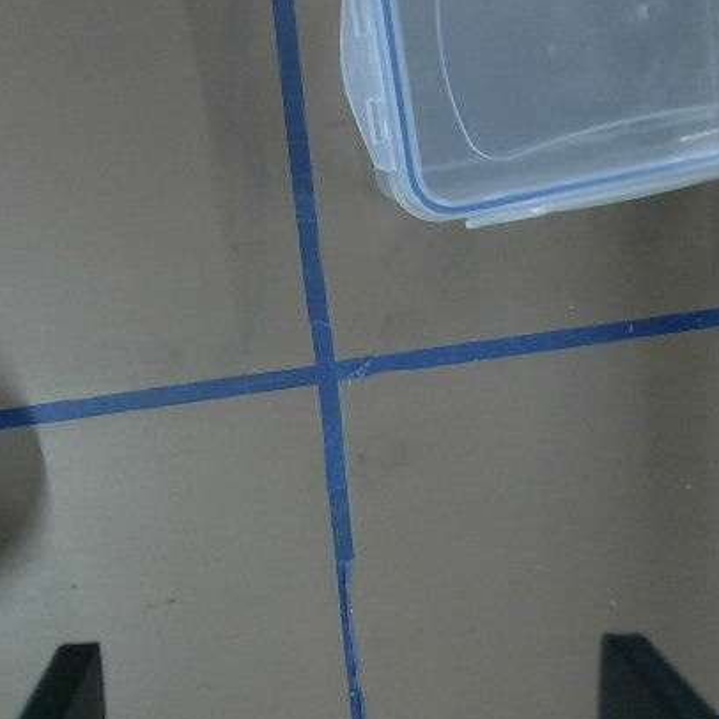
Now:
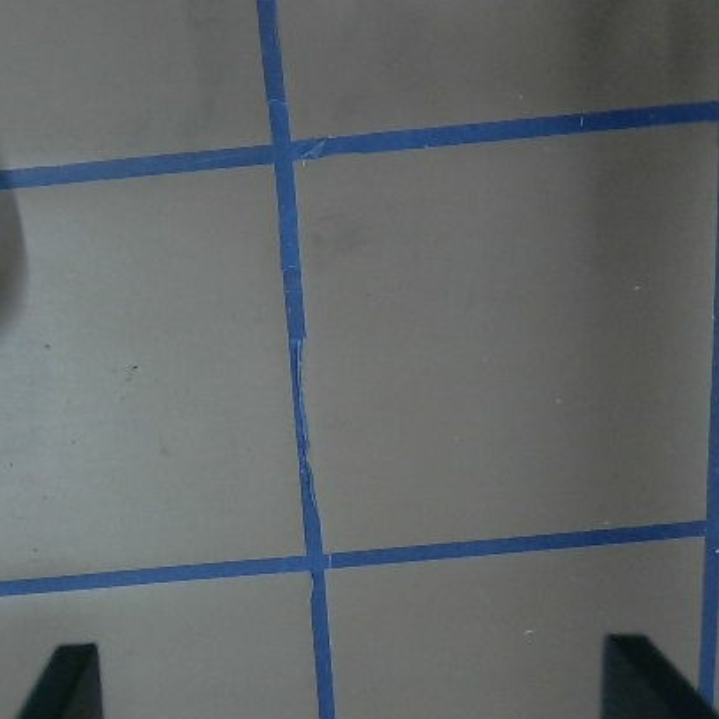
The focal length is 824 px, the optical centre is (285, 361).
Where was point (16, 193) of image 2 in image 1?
[38, 430]
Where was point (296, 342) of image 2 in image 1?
[343, 563]
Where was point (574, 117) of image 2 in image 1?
[623, 325]
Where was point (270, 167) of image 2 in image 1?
[313, 388]
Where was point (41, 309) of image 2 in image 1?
[67, 547]
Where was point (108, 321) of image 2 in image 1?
[142, 556]
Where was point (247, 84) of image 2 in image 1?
[287, 306]
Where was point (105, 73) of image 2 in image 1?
[135, 301]
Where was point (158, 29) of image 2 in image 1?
[192, 254]
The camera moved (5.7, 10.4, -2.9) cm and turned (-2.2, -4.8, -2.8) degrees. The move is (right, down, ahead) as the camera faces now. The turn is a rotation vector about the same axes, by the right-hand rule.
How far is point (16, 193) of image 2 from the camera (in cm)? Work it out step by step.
Same point in image 1: (38, 430)
Lens distortion: small
Corrected for the turn = (38, 430) rotated by (2.2, 4.8, 2.8) degrees = (110, 387)
Parallax in y = 387 - 193 = 194 px
Pixels from centre = 387 - 361 = 26 px
Depth = (focal length * move down - pixels from centre * move ahead) / parallax = (824 * 10.4 - 26 * (-2.9)) / 194 = (8569.6 - (-75.4)) / 194 = 8645 / 194 = 44.6 cm
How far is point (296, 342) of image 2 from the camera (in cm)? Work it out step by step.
Same point in image 1: (343, 563)
Lens distortion: small
Corrected for the turn = (343, 563) rotated by (2.2, 4.8, 2.8) degrees = (403, 536)
Parallax in y = 536 - 342 = 194 px
Pixels from centre = 536 - 361 = 175 px
Depth = (focal length * move down - pixels from centre * move ahead) / parallax = (824 * 10.4 - 175 * (-2.9)) / 194 = (8569.6 - (-507.5)) / 194 = 9077.1 / 194 = 46.8 cm
